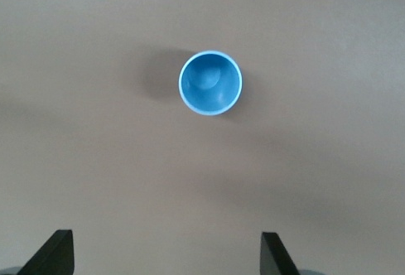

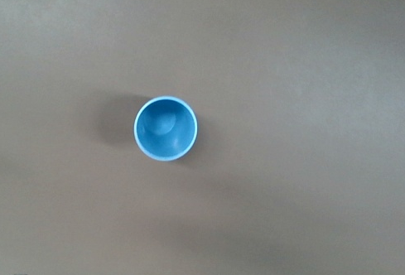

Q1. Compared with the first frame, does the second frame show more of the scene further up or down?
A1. up

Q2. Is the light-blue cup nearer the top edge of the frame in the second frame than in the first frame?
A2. no

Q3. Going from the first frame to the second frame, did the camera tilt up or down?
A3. up

